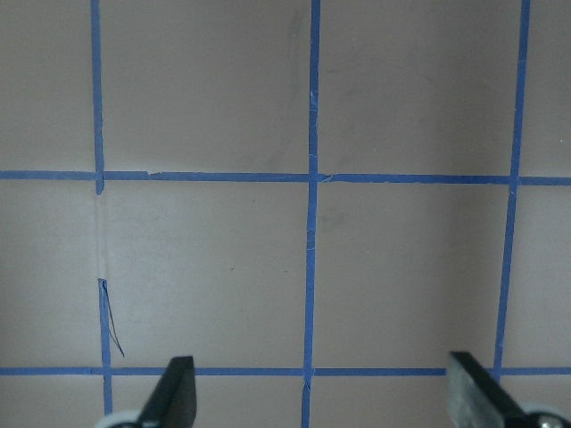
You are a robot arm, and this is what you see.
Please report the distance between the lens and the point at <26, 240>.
488 mm

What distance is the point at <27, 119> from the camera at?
470 mm

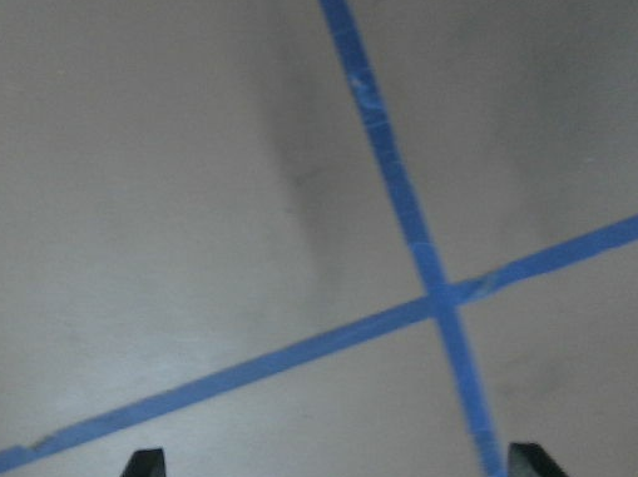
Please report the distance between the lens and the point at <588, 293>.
244 mm

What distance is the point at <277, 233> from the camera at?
236 mm

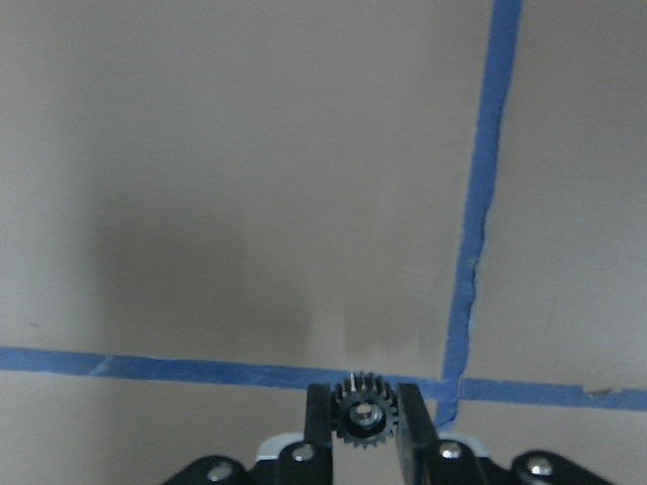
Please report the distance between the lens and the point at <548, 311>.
213 mm

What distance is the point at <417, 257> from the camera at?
206 mm

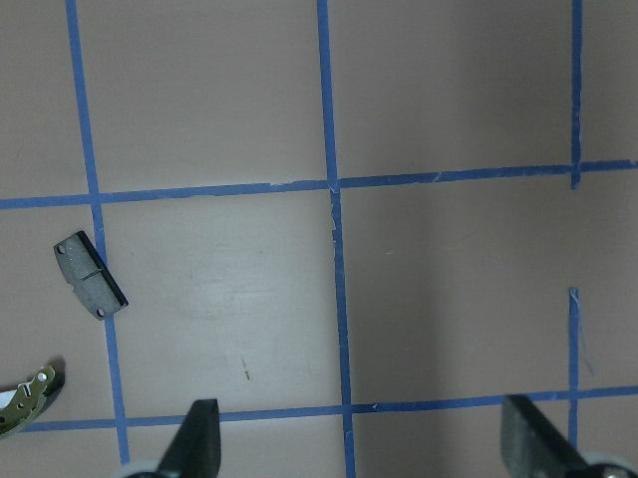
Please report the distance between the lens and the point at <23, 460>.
500 mm

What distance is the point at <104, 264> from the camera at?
473 mm

